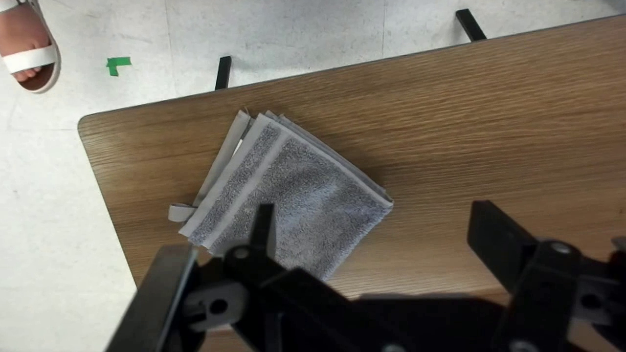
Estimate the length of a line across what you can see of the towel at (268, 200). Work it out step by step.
True size ≈ 17.6 cm
Opposite edges: (214, 161), (346, 257)
Apparent size = √((346 - 214)² + (257 - 161)²) = 163 px
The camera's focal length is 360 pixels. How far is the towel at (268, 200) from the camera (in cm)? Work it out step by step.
Depth = focal length × true size / apparent size = 360 × 17.6 / 163 = 38.9 cm
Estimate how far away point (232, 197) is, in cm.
38.9
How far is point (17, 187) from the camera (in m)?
1.211
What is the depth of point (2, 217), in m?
1.253
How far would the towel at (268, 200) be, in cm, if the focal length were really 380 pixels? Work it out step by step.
Depth = focal length × true size / apparent size = 380 × 17.6 / 163 = 41.0 cm
